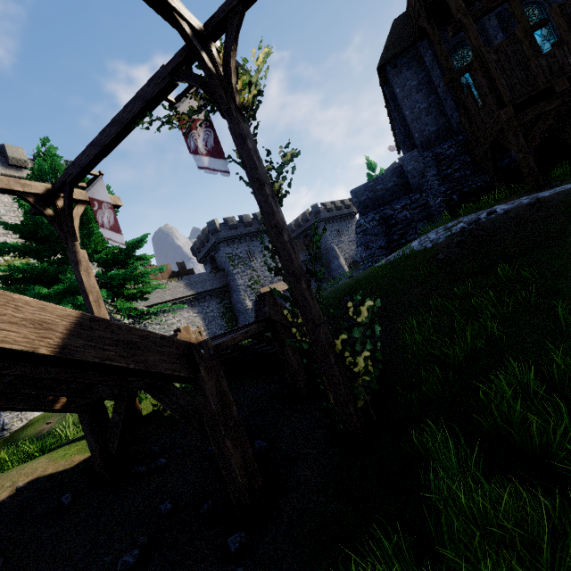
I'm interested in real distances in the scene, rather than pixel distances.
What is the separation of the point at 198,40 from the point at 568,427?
25.8 ft

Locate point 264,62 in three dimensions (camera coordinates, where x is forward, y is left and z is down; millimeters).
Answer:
(5043, 370, -3948)

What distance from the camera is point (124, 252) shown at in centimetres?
1091

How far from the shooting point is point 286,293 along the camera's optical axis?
44250 millimetres

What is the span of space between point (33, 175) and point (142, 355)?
1068 cm

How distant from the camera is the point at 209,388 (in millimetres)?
4043

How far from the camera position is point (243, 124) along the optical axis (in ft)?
16.6

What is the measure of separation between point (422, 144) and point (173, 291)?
98.8 feet

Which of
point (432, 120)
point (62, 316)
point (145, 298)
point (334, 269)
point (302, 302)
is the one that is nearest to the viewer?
point (62, 316)

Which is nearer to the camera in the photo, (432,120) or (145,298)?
(145,298)

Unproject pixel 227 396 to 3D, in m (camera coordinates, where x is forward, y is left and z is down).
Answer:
(4.28, 0.86, 1.66)

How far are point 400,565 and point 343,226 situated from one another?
54.6 metres

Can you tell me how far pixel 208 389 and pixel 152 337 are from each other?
1.07 meters

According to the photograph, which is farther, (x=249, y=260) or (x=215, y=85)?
(x=249, y=260)

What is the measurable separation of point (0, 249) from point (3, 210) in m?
19.3

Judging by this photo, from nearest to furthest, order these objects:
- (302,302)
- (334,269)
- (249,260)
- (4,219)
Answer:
(302,302)
(4,219)
(249,260)
(334,269)

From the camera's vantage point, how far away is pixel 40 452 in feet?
21.1

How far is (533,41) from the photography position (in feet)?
39.9

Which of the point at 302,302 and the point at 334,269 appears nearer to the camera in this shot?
the point at 302,302

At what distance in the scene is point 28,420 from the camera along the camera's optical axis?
19484 millimetres

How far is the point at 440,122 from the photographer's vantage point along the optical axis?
54.6ft

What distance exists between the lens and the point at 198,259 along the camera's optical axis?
158 ft

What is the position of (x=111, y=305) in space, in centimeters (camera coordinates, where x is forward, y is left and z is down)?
(1120, 681, 79)
